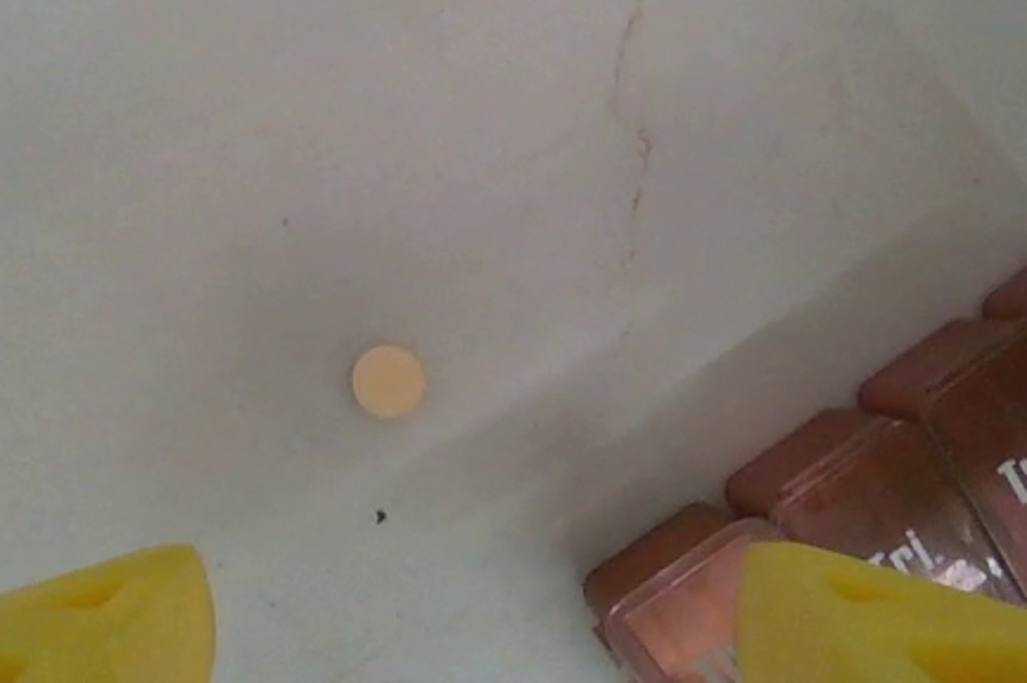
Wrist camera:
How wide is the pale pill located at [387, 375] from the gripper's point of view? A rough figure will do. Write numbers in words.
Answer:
One centimetre.
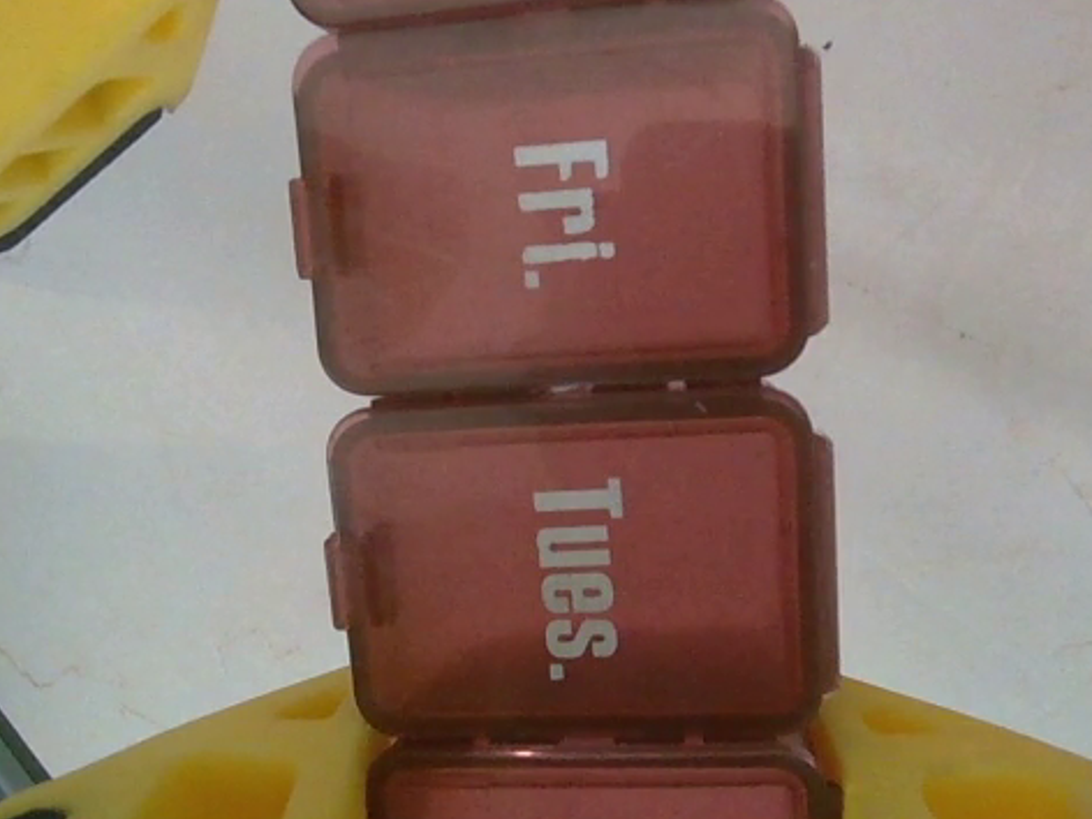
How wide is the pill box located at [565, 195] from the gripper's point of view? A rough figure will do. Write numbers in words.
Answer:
Three centimetres.
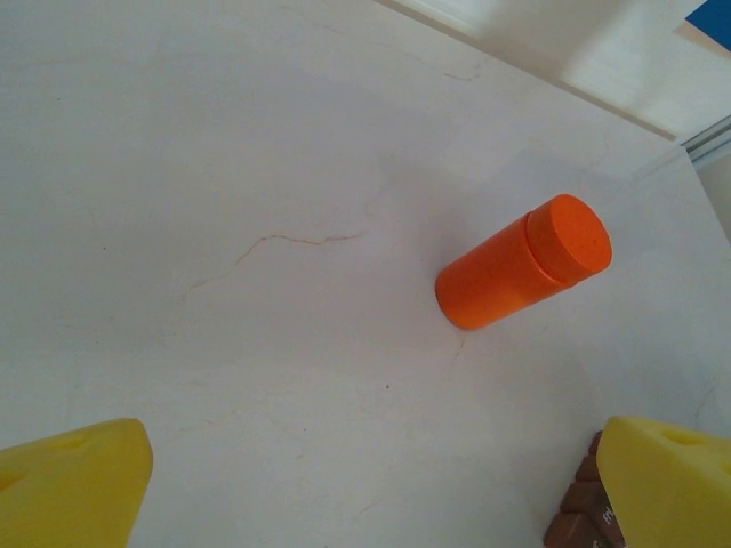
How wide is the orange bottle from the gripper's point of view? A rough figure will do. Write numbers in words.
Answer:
Five centimetres.
